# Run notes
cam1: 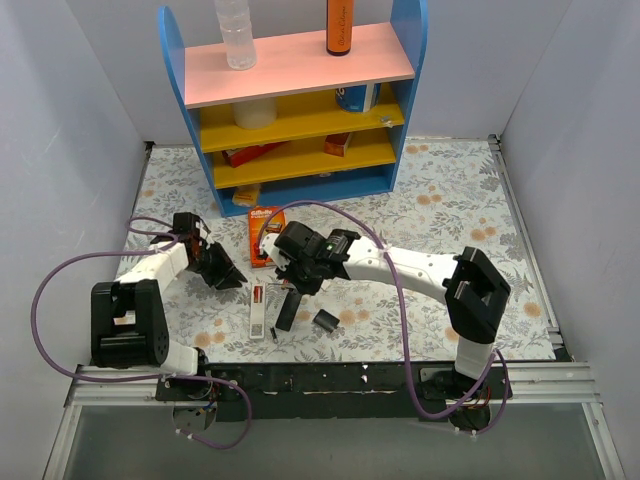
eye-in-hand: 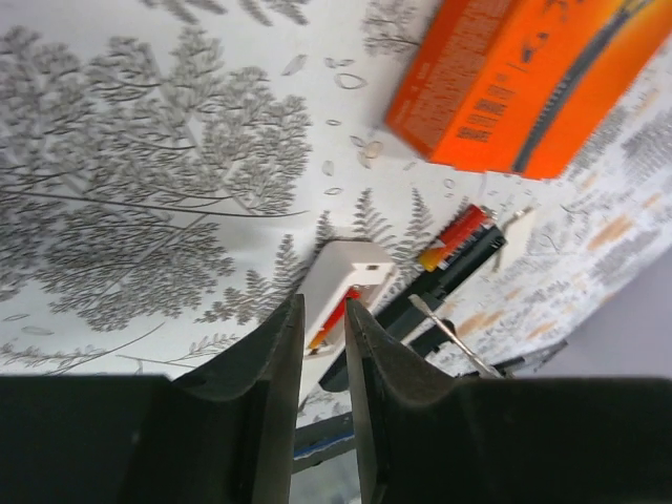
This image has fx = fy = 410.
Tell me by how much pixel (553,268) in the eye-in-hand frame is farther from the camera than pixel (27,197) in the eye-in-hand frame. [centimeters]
around 29.4 centimeters
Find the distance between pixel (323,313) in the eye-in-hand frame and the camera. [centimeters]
around 17.6 centimeters
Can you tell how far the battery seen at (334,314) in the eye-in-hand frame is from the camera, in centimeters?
around 18.5 centimeters
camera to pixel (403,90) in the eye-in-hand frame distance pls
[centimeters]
around 13.6 centimeters
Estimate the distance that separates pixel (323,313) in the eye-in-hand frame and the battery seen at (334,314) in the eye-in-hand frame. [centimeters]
around 1.0 centimeters
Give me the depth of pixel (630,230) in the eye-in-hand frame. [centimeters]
around 44.7 centimeters
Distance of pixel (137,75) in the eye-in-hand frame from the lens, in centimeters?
around 9.6 centimeters
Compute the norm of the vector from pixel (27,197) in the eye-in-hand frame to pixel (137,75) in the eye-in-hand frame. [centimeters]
around 4.2 centimeters
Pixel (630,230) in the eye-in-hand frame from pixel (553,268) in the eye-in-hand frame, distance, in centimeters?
around 13.1 centimeters
